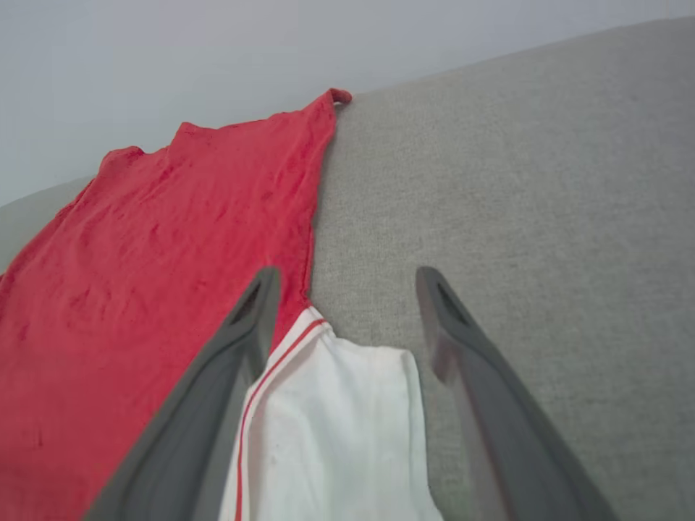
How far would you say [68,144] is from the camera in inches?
26.47

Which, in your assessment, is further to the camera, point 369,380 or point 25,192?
point 25,192

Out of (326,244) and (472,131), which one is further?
(472,131)

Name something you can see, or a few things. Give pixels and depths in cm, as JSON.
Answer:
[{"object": "slack white sleeve", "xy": [344, 426], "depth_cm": 16.1}]

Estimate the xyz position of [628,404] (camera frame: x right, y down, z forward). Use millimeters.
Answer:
(113, 58, 139)

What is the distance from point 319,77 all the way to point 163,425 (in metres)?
0.58

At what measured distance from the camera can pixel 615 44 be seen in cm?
30.2

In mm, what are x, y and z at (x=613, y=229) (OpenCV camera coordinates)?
(140, -17, 184)

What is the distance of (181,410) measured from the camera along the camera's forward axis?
0.06 meters

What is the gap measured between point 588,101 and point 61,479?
0.42 m

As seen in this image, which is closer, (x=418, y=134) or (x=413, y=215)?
(x=413, y=215)

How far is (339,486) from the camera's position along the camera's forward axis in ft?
0.49

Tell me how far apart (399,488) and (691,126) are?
0.894 feet

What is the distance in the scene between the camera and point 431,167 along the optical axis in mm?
251

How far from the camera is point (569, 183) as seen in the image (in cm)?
20.9

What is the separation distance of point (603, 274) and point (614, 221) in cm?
3.6

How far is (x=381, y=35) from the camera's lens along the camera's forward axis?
1.642 feet

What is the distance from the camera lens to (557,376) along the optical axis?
152mm
